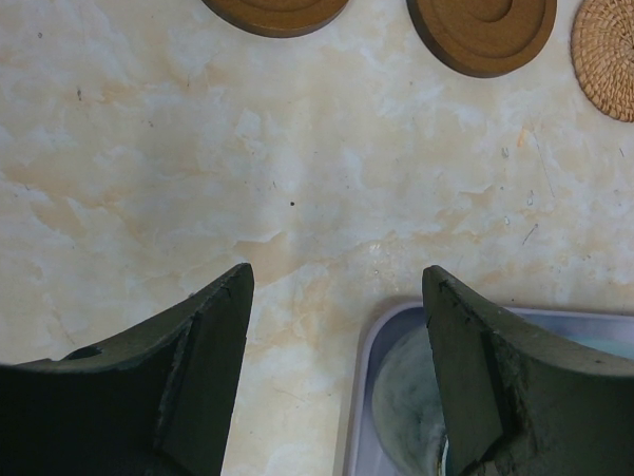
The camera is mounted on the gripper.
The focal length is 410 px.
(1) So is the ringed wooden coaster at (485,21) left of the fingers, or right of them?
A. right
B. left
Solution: A
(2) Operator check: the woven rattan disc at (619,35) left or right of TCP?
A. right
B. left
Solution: A
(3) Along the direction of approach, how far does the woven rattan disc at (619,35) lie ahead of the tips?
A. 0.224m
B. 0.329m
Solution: A
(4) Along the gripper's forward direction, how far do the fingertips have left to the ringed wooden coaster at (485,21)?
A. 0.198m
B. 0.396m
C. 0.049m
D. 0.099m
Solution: A
